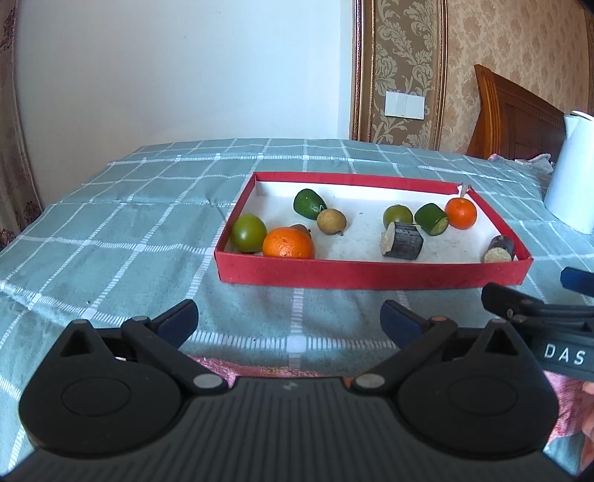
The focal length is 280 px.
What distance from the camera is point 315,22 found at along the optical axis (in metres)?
0.720

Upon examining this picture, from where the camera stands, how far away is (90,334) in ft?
0.234

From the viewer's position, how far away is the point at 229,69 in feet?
2.488

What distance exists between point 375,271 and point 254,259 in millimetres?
96

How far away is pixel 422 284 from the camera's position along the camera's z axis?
21.8 cm

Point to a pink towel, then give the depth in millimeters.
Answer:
(260, 369), 165 millimeters

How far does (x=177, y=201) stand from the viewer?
0.374m

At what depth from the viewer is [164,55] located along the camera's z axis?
0.685m

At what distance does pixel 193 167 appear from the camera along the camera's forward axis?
50.1 centimetres

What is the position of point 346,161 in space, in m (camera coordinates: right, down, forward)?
(0.113, -0.145, 0.528)

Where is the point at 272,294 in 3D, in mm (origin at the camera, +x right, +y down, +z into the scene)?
(-14, 50, 224)

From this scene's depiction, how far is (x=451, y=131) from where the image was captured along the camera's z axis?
0.993 metres

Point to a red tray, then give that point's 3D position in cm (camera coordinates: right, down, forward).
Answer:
(371, 276), at (6.6, 3.4, 21.6)

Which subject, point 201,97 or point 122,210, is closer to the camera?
point 122,210

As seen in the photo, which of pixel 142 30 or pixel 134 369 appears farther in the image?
pixel 142 30

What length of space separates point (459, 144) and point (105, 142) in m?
1.433

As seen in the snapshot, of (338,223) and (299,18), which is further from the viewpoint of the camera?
(299,18)

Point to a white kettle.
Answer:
(574, 174)

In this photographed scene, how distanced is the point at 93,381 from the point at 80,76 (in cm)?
105.8

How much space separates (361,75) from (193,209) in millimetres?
724
